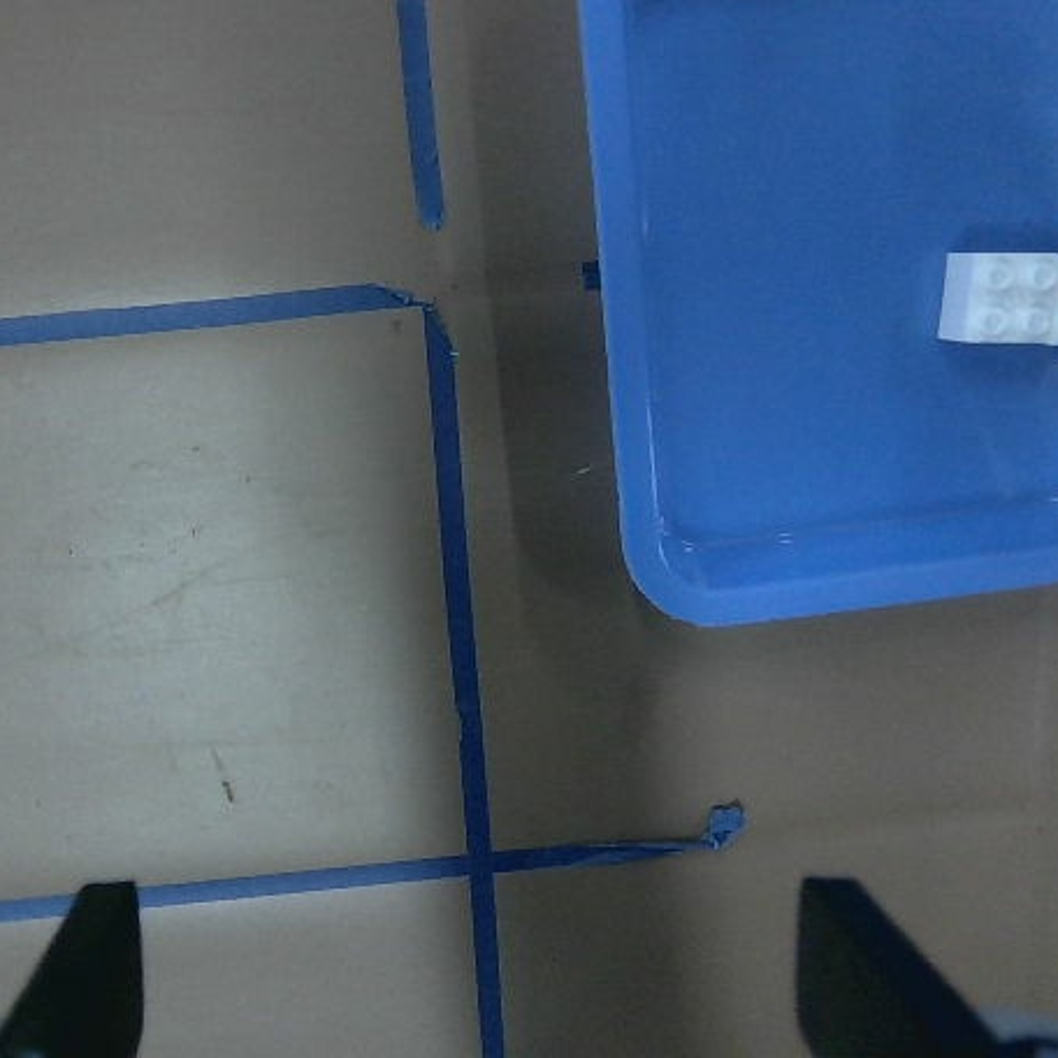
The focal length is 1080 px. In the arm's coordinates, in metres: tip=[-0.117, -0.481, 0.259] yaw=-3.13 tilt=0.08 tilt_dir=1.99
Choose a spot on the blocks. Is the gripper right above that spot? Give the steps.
Blocks: pixel (1026, 298)
Going straight down, the gripper lands at: (406, 528)
Offset right in the image ≈ 0.225 m
Offset up in the image ≈ 0.084 m
Image right, in the arm's axes = (cos(yaw), sin(yaw)) = (cos(-3.13), sin(-3.13)) = (-1.000, -0.012)
Image up, in the arm's axes = (-sin(yaw), cos(yaw)) = (0.012, -1.000)
Move = offset right × image right + offset up × image up = 0.225 × (-1.000, -0.012) + 0.084 × (0.012, -1.000) = (-0.224, -0.087) m
New position = tip + move = (-0.117, -0.481) + (-0.224, -0.087) = (-0.341, -0.568) m
Distance to move = √((-0.224)² + (-0.087)²) = 0.240 m
Lined up (within 0.02 m)? 0.240 ≥ 0.02, so no
